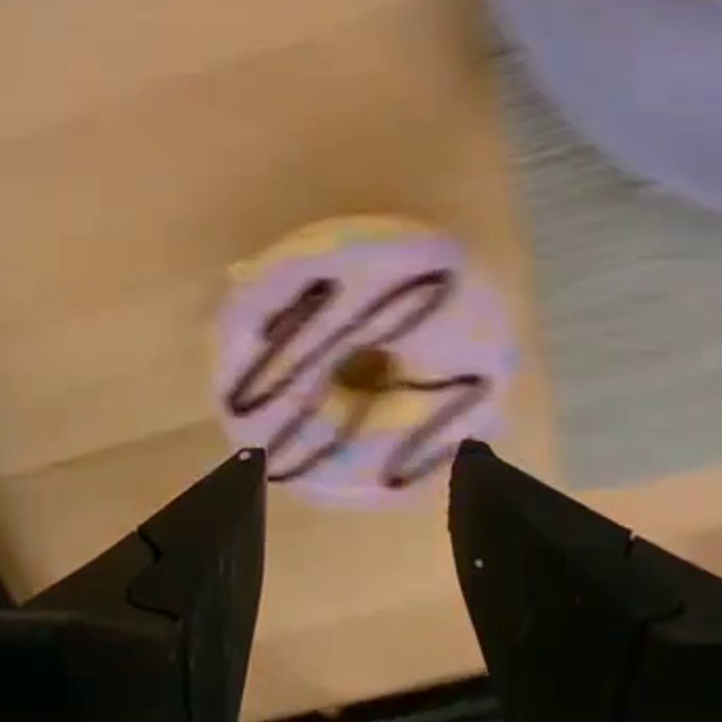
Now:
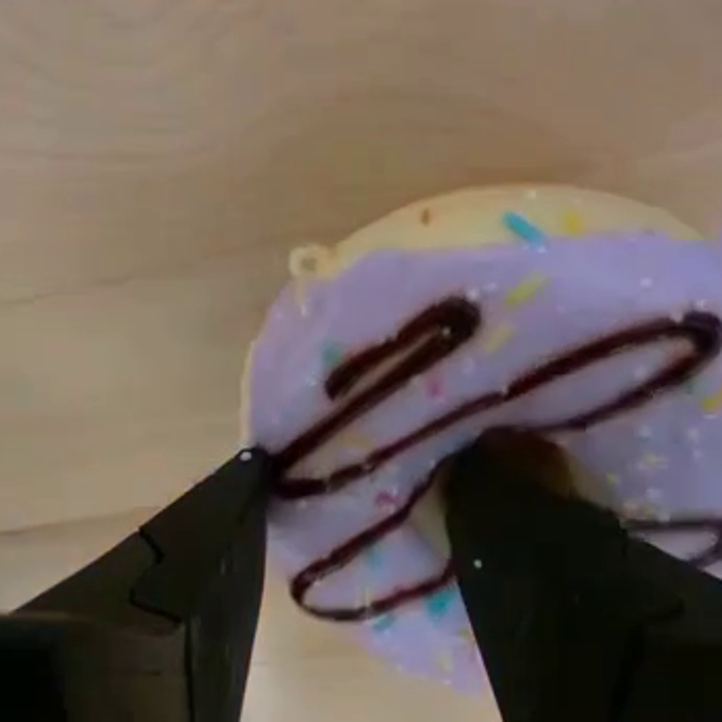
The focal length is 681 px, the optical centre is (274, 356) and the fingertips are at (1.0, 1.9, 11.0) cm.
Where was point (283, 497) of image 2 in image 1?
[243, 410]
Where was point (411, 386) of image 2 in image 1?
[305, 328]
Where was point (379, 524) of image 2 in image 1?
[300, 412]
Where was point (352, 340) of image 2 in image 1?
[270, 308]
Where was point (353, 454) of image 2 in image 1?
[281, 371]
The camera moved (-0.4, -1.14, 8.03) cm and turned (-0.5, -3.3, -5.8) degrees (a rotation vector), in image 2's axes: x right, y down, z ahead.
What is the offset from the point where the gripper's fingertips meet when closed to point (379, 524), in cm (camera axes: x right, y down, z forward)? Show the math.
In image 1: (300, 412)
Lens distortion: small
Without the rotation = (300, 412) rotated by (0.5, 3.3, 5.8) degrees = (334, 411)
Disparity in y = 411 - 524 = -113 px
Pixels from centre = 411 - 356 = 55 px
Depth = (focal length * move down - pixels from centre * move ahead) / disparity = (681 * (-1.14) - 55 * 8.03) / (-113) = (-776.34 - 441.65) / (-113) = -1217.99 / (-113) = 10.8 cm
Right of the camera = (x - centre x) * depth / focal length = (379 - 274) * 10.8 / 681 = 1.7 cm
Down from the camera = (y - centre y) * depth / focal length = (524 - 356) * 10.8 / 681 = 2.7 cm
Offset = (right, down, depth) - fingertips = (1.7, 2.7, 10.8) - (1.0, 1.9, 11.0) = (0.7, 0.8, -0.2) cm
Between the fingers? yes
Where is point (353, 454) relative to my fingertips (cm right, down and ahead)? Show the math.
In image 1: (281, 371)
Lens distortion: small
Without the rotation = (281, 371) rotated by (0.5, 3.3, 5.8) degrees = (319, 368)
Disparity in y = 368 - 454 = -86 px
Pixels from centre = 368 - 356 = 12 px
Depth = (focal length * move down - pixels from centre * move ahead) / disparity = (681 * (-1.14) - 12 * 8.03) / (-86) = (-776.34 - 96.36) / (-86) = -872.7 / (-86) = 10.1 cm
Right of the camera = (x - centre x) * depth / focal length = (353 - 274) * 10.1 / 681 = 1.2 cm
Down from the camera = (y - centre y) * depth / focal length = (454 - 356) * 10.1 / 681 = 1.5 cm
Offset = (right, down, depth) - fingertips = (1.2, 1.5, 10.1) - (1.0, 1.9, 11.0) = (0.2, -0.4, -0.9) cm
Between the fingers? yes
